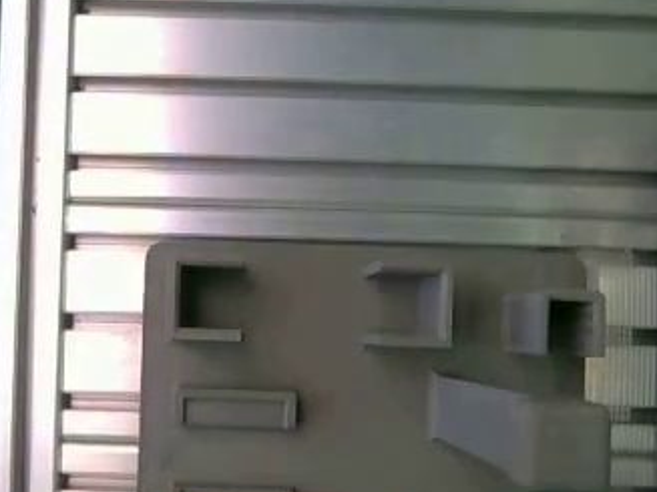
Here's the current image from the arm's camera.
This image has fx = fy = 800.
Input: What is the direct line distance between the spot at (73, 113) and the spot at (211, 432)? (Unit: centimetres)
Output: About 17.4 centimetres.
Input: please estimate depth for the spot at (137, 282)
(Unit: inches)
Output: About 15.3 inches.
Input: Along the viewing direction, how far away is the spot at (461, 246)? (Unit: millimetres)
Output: About 412 millimetres.
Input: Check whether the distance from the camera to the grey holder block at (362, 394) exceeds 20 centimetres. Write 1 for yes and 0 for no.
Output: 1
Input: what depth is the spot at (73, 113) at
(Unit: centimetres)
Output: About 39.3 centimetres.
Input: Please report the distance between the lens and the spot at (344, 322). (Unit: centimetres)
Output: About 39.3 centimetres.
